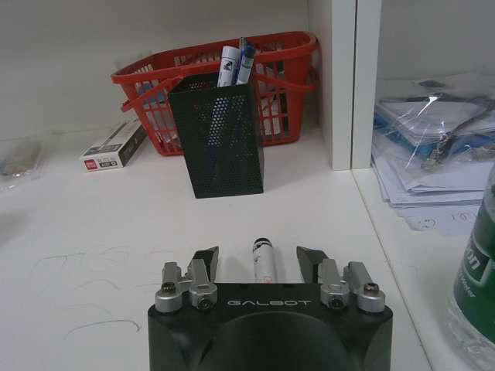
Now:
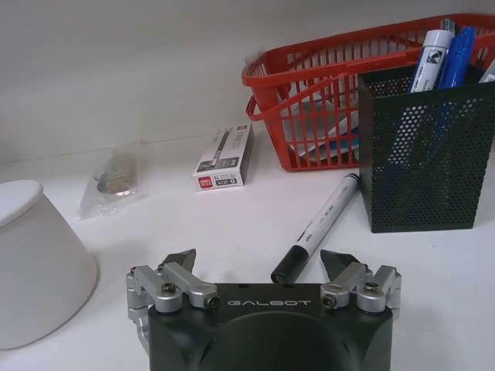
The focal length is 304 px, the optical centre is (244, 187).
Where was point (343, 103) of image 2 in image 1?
hidden
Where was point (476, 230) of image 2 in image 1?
[267, 194]
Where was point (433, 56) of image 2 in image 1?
[227, 65]
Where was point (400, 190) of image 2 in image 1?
[206, 164]
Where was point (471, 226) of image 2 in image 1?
[262, 191]
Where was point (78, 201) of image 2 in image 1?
out of view
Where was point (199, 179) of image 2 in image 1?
[85, 162]
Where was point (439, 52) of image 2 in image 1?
[230, 62]
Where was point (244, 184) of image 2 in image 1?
[124, 166]
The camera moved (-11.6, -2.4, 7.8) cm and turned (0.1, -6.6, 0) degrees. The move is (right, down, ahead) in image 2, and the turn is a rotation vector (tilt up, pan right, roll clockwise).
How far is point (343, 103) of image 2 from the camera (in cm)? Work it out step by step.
Same point in image 1: hidden, so can't triangulate
Depth ≈ 27.9 cm
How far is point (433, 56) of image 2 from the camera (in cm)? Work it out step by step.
Same point in image 1: (227, 65)
Lens distortion: small
Corrected for the turn = (227, 65) rotated by (-0.1, 6.6, 0) degrees = (262, 66)
Disparity in x = 262 - 433 = -171 px
Pixels from centre = 262 - 244 = 18 px
Depth = (focal length × move right - pixels from centre × move ahead) / disparity = (304 × (-11.6) - 18 × 7.8) / (-171) = (-3526.4 - 140.4) / (-171) = -3666.8 / (-171) = 21.4 cm
